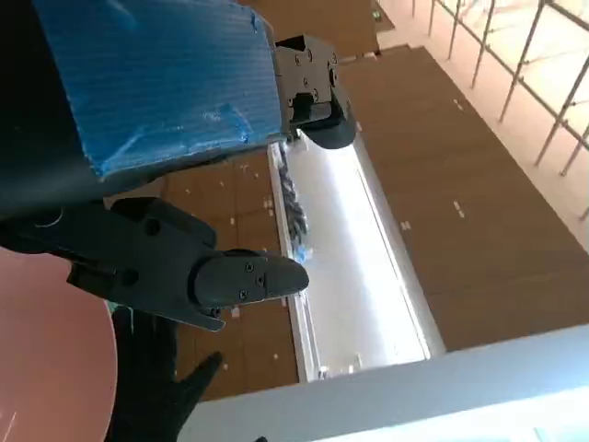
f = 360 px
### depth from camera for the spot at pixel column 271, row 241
roughly 2.12 metres

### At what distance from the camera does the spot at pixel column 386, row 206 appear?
roughly 2.16 metres

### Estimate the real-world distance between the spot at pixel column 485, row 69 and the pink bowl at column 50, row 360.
roughly 3.63 metres

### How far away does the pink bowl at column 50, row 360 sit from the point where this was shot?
roughly 0.31 metres

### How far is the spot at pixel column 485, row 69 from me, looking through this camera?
roughly 3.07 metres

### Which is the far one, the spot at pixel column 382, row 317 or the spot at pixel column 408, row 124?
the spot at pixel column 408, row 124

